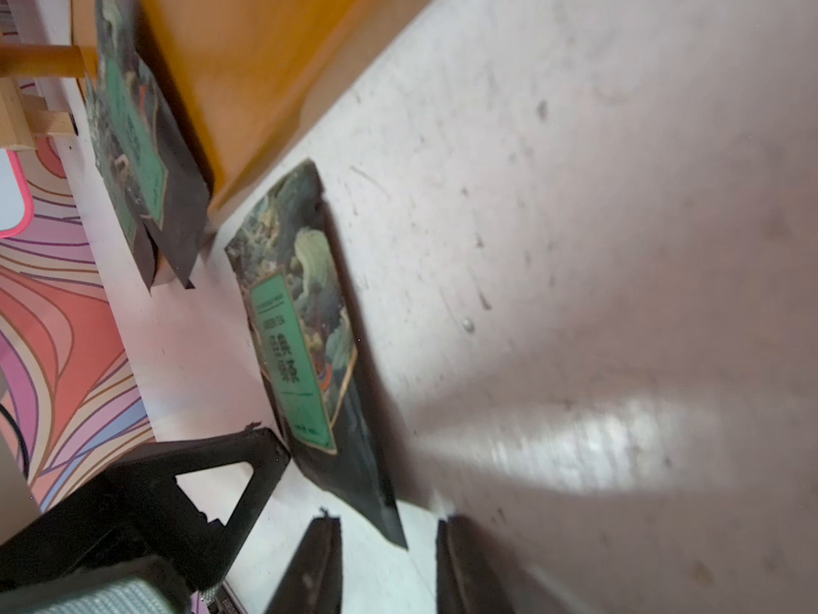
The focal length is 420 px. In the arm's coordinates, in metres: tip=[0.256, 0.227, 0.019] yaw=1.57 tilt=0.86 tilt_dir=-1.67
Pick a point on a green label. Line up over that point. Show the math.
Green label: at (285, 353)
Going straight down, the gripper lands at: (435, 515)
Gap right in the image ≈ -0.056 m
Gap up in the image ≈ 0.021 m
Image right, in the arm's axes = (cos(yaw), sin(yaw)) = (cos(1.57), sin(1.57)) = (0.001, 1.000)
Image up, in the arm's axes = (-sin(yaw), cos(yaw)) = (-1.000, 0.001)
Move = gap right · image right + gap up · image up = -0.056 · (0.001, 1.000) + 0.021 · (-1.000, 0.001) = (-0.021, -0.056) m
Goal = tip + move = (0.256, 0.227) + (-0.021, -0.056) = (0.235, 0.171) m
Distance to move = √((-0.021)² + (-0.056)²) = 0.060 m
Lined up before the move (within 0.02 m)? 0.060 ≥ 0.02, so no
